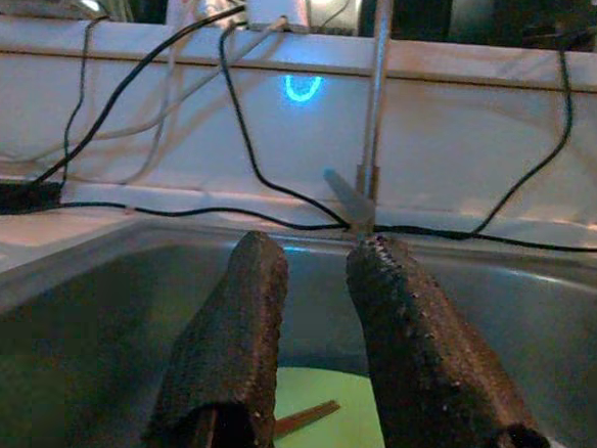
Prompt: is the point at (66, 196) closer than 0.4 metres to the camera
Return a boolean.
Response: false

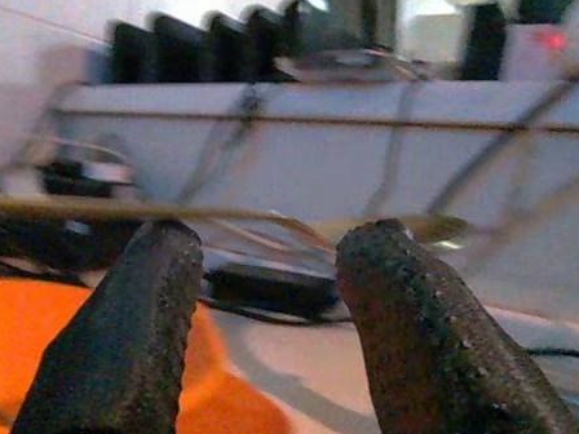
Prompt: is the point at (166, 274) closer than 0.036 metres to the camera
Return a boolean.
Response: false

